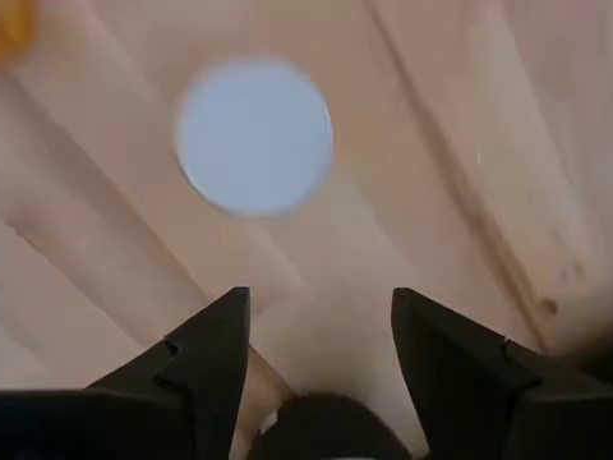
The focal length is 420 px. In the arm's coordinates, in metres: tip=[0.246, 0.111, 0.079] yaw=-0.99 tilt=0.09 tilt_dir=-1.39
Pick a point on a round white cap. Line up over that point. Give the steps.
Round white cap: at (253, 136)
Where the gripper would land: (294, 195)
Offset right in the image ≈ -0.018 m
Offset up in the image ≈ 0.040 m
Image right, in the arm's axes = (cos(yaw), sin(yaw)) = (cos(-0.99), sin(-0.99)) = (0.549, -0.836)
Image up, in the arm's axes = (-sin(yaw), cos(yaw)) = (0.836, 0.549)
Move = offset right * image right + offset up * image up = -0.018 * (0.549, -0.836) + 0.040 * (0.836, 0.549) = (0.024, 0.037) m
New position = tip + move = (0.246, 0.111) + (0.024, 0.037) = (0.270, 0.148) m
Distance to move = sqrt(0.024^2 + 0.037^2) = 0.044 m
Lined up to begin with (within 0.02 m)? 0.044 >= 0.02, so no
